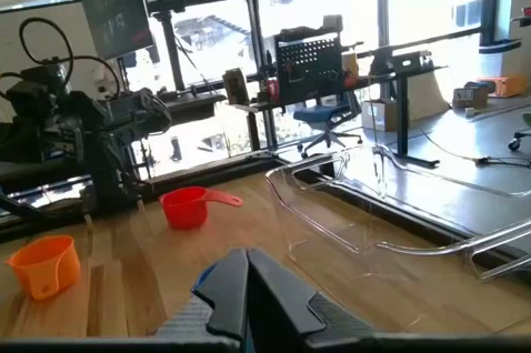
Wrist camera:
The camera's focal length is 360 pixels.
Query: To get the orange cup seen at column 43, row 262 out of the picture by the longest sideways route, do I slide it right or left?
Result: right
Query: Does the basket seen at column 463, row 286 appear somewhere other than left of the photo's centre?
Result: yes
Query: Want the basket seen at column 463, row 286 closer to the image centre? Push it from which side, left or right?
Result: right
